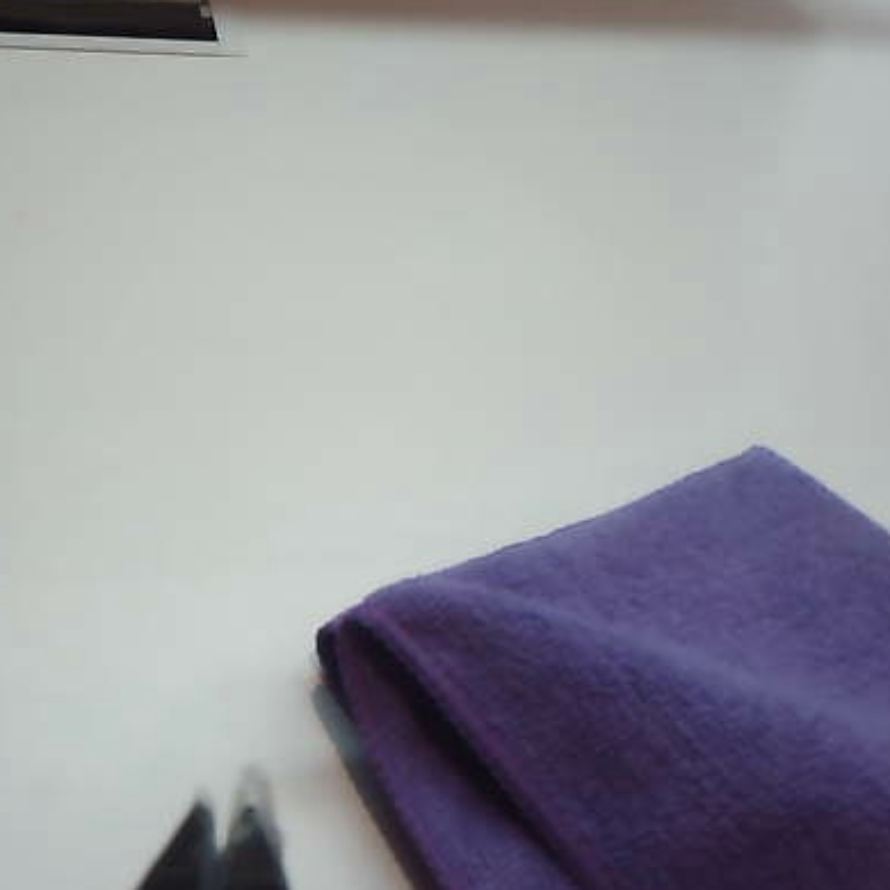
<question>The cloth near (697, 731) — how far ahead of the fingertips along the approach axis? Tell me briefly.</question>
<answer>7.8 centimetres.</answer>
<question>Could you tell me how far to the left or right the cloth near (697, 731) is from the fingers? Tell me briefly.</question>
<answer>From here, 7.8 centimetres to the right.</answer>
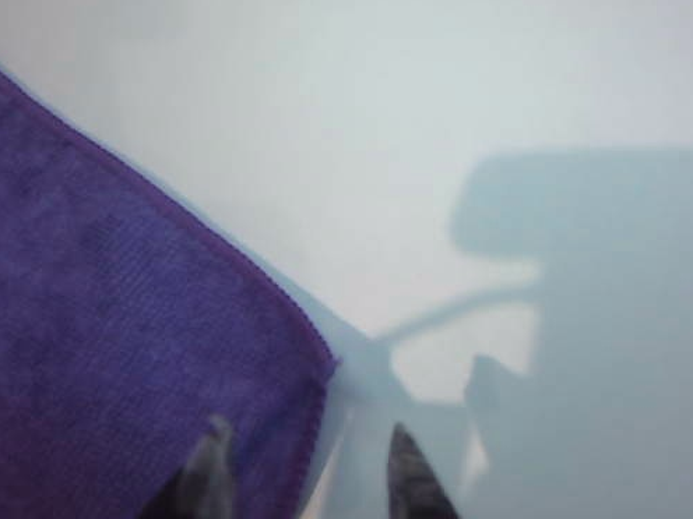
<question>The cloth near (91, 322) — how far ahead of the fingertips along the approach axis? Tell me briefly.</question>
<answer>5.5 centimetres.</answer>
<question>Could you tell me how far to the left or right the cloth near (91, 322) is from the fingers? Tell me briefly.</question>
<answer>From here, 6.4 centimetres to the left.</answer>
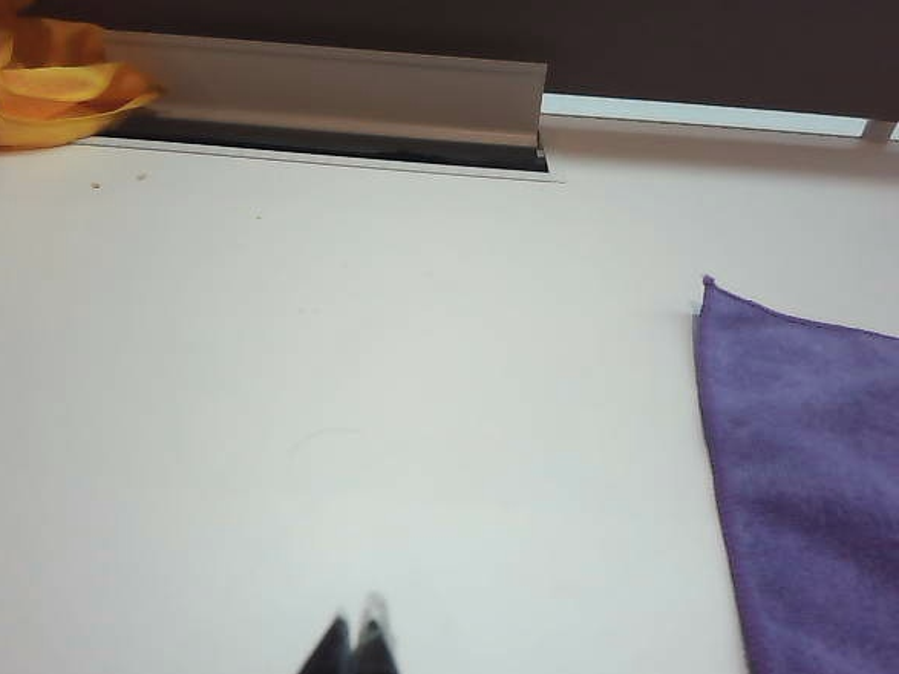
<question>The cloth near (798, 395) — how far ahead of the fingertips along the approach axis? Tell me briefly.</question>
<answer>21.7 centimetres.</answer>
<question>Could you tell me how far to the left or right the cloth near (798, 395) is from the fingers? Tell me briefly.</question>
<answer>From here, 18.4 centimetres to the right.</answer>
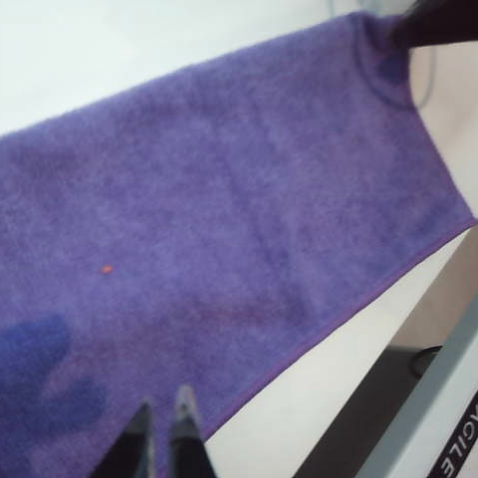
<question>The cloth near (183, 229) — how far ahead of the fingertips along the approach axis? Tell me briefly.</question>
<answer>11.7 centimetres.</answer>
